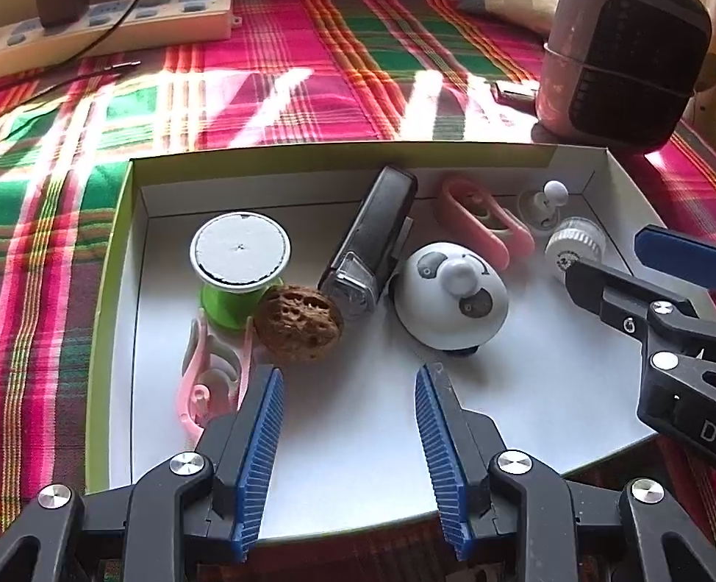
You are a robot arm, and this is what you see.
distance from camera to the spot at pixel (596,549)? About 65 mm.
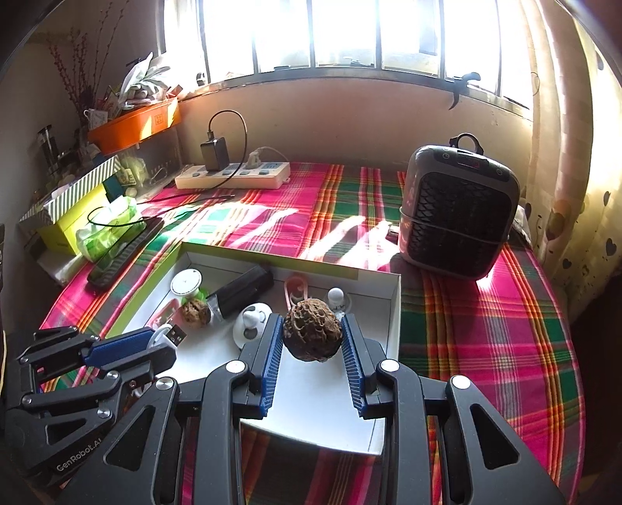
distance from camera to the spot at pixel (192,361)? About 178 mm.
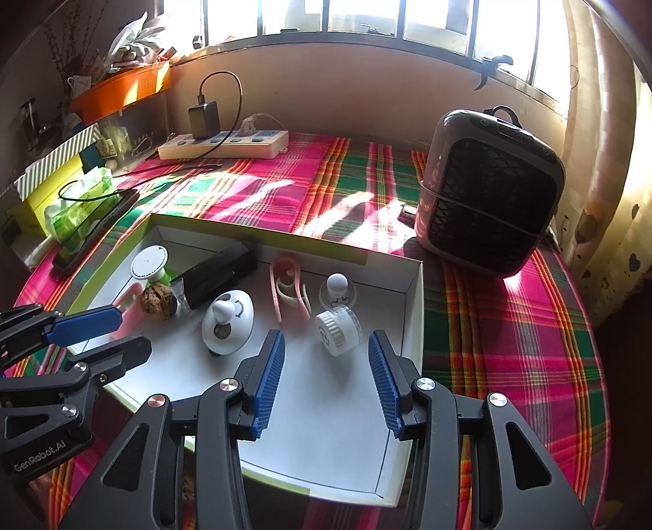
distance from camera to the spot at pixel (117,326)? About 124 mm.
